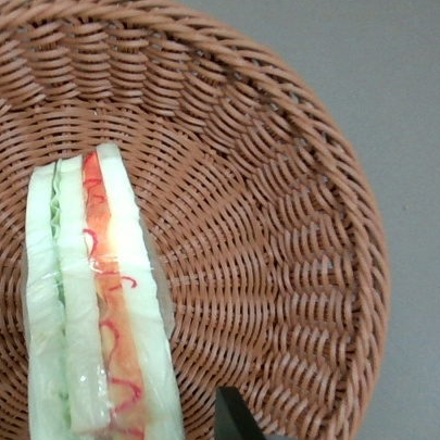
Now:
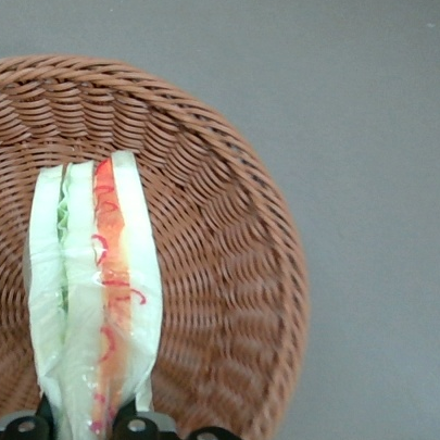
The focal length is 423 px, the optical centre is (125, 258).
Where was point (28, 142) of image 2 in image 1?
[42, 106]
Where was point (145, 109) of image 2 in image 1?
[185, 55]
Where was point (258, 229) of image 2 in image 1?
[324, 196]
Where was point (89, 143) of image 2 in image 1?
[114, 106]
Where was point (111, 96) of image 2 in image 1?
[144, 40]
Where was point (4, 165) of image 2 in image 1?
[14, 134]
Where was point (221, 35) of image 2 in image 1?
out of view
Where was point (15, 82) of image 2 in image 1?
[29, 22]
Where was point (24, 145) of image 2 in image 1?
[37, 109]
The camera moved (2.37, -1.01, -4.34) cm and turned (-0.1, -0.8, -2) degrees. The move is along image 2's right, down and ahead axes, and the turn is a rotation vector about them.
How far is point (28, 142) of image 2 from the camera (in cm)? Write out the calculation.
In image 1: (42, 106)
Lens distortion: small
Without the rotation = (42, 106) rotated by (0.1, 0.8, 2) degrees = (53, 103)
Disparity in y = 103 − 142 = -39 px
Pixels from centre = 103 − 258 = -155 px
Depth = (focal length × move down − pixels from centre × move ahead) ÷ disparity = (423 × (-1.01) − (-155) × (-4.34)) ÷ (-39) = (-427.23 − 672.7) ÷ (-39) = -1099.93 ÷ (-39) = 28.2 cm
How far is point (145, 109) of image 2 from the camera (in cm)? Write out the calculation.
In image 1: (185, 55)
Lens distortion: small
Without the rotation = (185, 55) rotated by (0.1, 0.8, 2) degrees = (198, 56)
Disparity in x = 198 − 145 = 53 px
Pixels from centre = 198 − 125 = 73 px
Depth = (focal length × move right − pixels from centre × move ahead) ÷ disparity = (423 × 2.37 − 73 × (-4.34)) ÷ 53 = (1002.51 − (-316.82)) ÷ 53 = 1319.33 ÷ 53 = 24.9 cm
